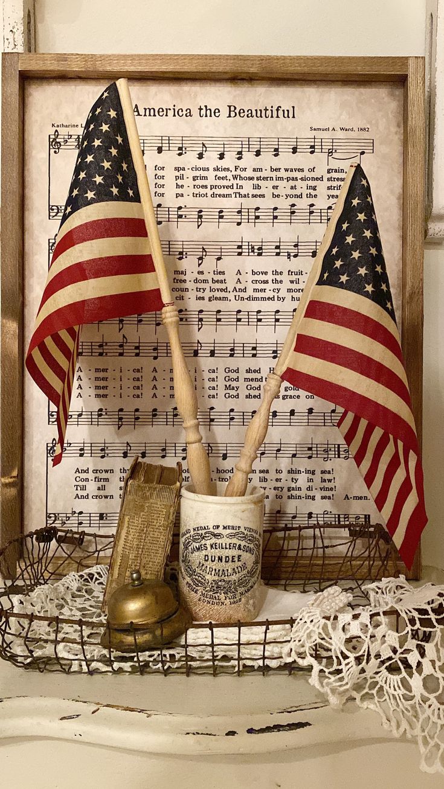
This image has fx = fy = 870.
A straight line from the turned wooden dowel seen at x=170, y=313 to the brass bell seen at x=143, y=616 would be 12.3 in long.
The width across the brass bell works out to 3.2 in.
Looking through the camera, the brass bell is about 32.3 in away.
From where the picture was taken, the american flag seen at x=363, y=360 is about 33.8 in away.
